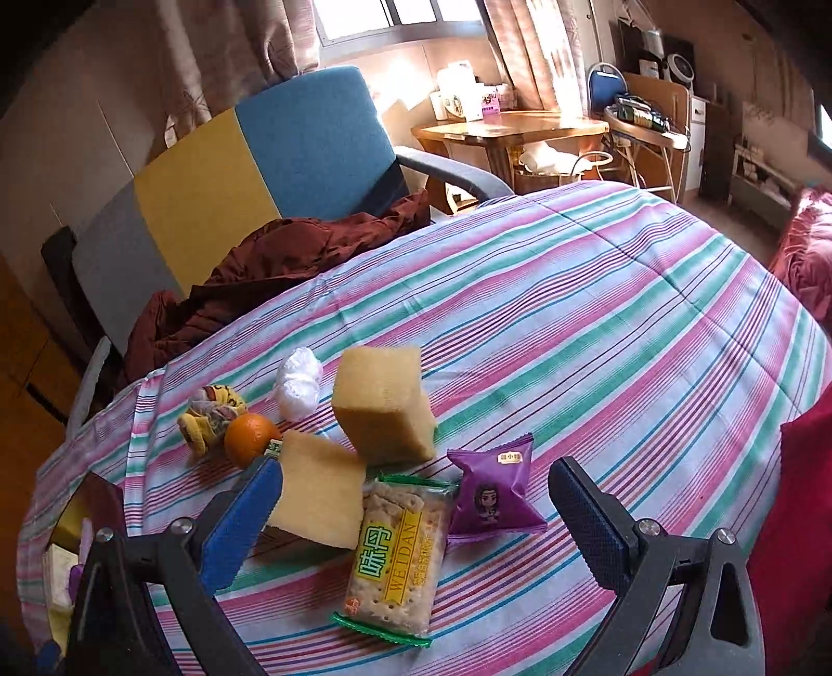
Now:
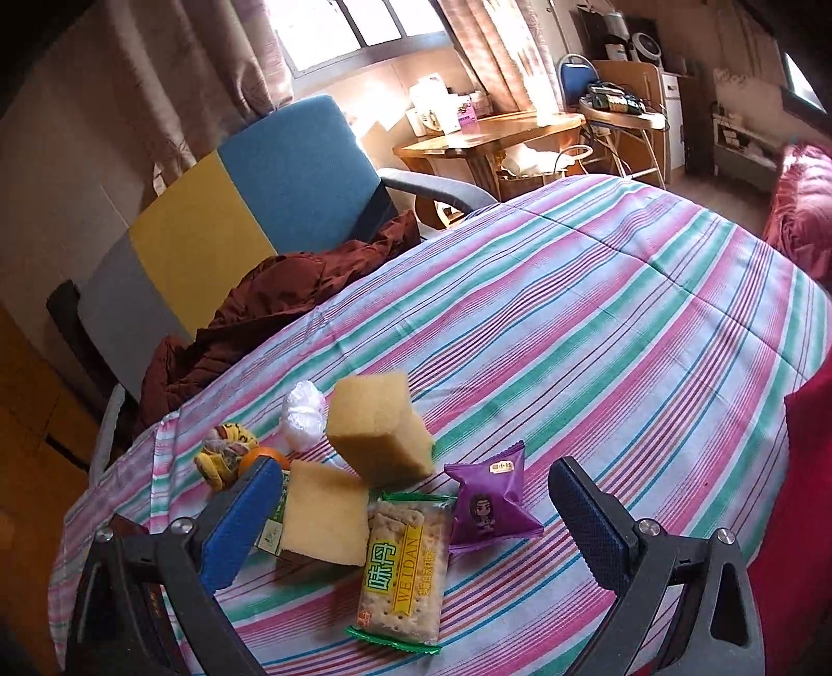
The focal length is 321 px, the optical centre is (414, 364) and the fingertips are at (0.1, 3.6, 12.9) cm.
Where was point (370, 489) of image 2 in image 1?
[367, 468]
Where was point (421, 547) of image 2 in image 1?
[419, 534]
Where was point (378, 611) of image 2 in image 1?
[368, 599]
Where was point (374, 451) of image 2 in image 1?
[379, 427]
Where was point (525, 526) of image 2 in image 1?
[529, 520]
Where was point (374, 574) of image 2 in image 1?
[366, 559]
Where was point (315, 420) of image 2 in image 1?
[312, 389]
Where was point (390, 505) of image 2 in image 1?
[388, 486]
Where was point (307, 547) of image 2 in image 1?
[296, 525]
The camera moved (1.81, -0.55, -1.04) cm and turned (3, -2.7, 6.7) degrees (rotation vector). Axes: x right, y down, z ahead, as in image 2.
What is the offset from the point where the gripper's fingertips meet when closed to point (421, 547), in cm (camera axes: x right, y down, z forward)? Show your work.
Match in image 1: (419, 534)
Lens distortion: noticeable, but triangulation still works here
Corrected for the turn = (419, 534) rotated by (-3, 2.7, -6.7) degrees = (456, 554)
Disparity in x = 456 - 421 = 35 px
Pixels from centre = 456 - 414 = 42 px
Depth = (focal length * move right - pixels from centre * move ahead) / disparity = (321 * 1.81 - 42 * (-1.04)) / 35 = (581.01 - (-43.68)) / 35 = 624.69 / 35 = 17.8 cm
Right of the camera ~ 0.5 cm
Down from the camera ~ 11.5 cm
From the fingertips = (right, down, depth) - fingertips = (0.5, 11.5, 17.8) - (0.1, 3.6, 12.9) = (0.4, 7.9, 4.9) cm
Between the fingers? no
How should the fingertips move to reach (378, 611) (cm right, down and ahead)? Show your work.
Match in image 1: (368, 599)
Lens distortion: too large to triangulate
Estimated depth ~ 14.9 cm
Right of the camera ~ -2.1 cm
Down from the camera ~ 14.8 cm
From the fingertips = (right, down, depth) - fingertips = (-2.1, 14.8, 14.9) - (0.1, 3.6, 12.9) = (-2.2, 11.2, 2.0) cm
Between the fingers? no
